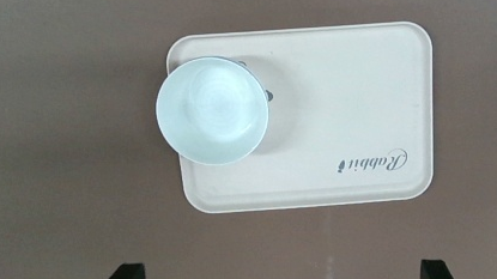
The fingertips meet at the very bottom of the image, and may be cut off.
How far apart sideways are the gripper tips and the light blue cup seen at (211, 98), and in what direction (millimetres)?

109 millimetres to the left.

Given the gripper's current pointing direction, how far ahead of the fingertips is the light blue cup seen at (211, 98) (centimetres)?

37.0 centimetres.

